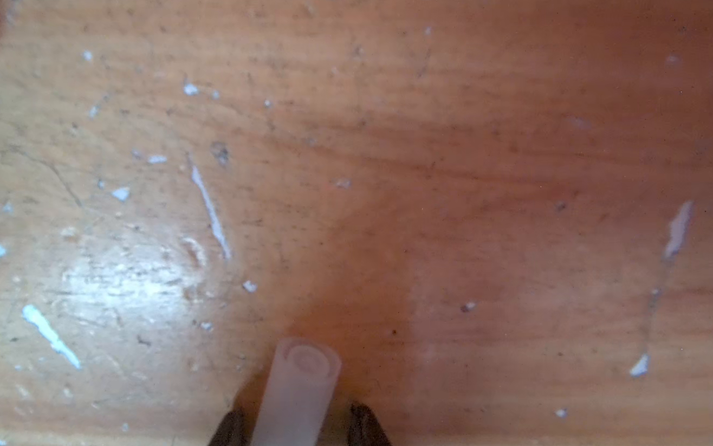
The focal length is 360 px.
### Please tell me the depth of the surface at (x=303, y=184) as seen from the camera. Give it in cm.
7.8cm

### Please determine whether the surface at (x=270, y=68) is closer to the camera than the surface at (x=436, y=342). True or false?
true

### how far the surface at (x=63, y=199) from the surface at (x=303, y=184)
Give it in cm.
5.4cm

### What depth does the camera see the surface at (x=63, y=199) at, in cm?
7.1cm

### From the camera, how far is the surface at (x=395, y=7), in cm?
7.2cm

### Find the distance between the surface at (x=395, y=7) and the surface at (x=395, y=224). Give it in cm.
4.1cm

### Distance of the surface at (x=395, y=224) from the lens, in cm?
8.4cm

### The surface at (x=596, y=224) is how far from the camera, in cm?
9.1cm

